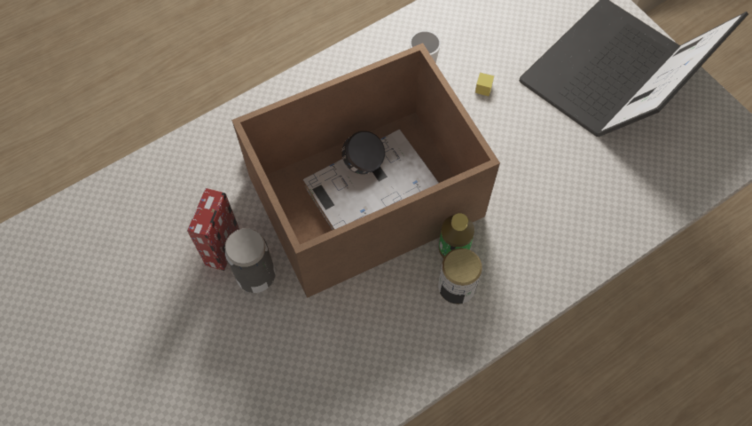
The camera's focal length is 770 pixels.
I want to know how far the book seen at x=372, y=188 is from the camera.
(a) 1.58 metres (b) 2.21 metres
a
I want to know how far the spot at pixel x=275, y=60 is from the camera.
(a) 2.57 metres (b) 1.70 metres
a
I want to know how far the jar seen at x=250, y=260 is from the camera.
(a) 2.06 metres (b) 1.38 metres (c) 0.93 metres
b
